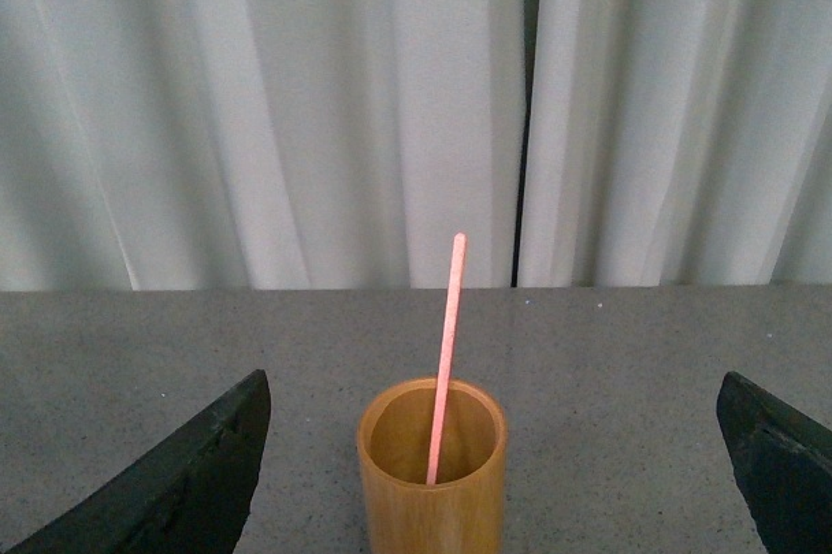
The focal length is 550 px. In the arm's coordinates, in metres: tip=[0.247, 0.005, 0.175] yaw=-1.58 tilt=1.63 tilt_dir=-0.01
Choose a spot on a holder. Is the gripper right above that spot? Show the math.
Holder: pixel (431, 490)
Going straight down, the gripper lands: below the picture
Error right in the picture ~ -0.017 m
Error up in the picture ~ 0.107 m
Picture right, in the arm's axes = (cos(yaw), sin(yaw)) = (cos(-1.58), sin(-1.58)) = (-0.009, -1.000)
Picture up, in the arm's axes = (-sin(yaw), cos(yaw)) = (1.000, -0.009)
Move = error right * picture right + error up * picture up = -0.017 * (-0.009, -1.000) + 0.107 * (1.000, -0.009) = (0.107, 0.016) m
Goal = tip + move = (0.247, 0.005) + (0.107, 0.016) = (0.354, 0.021) m
Distance to move = sqrt(0.107**2 + 0.016**2) = 0.108 m
Lined up (within 0.02 m)? 0.108 >= 0.02, so no
